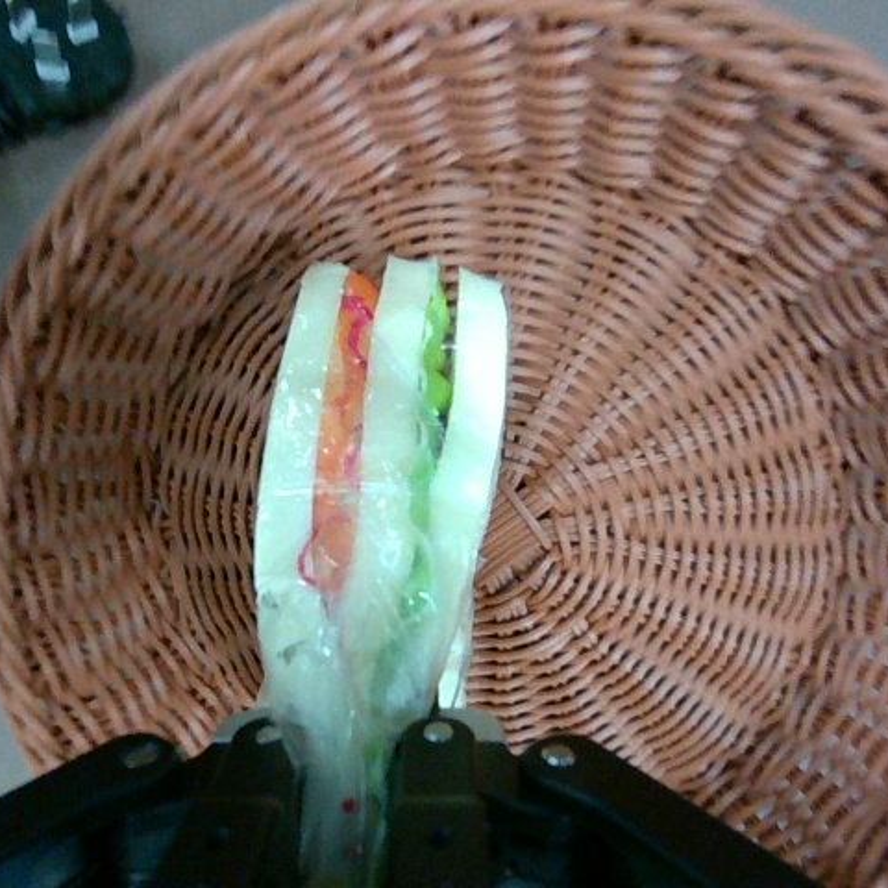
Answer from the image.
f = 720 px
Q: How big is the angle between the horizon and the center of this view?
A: 81°
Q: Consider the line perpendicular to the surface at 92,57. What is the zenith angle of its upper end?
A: 39°
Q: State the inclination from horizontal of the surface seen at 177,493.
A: 1°
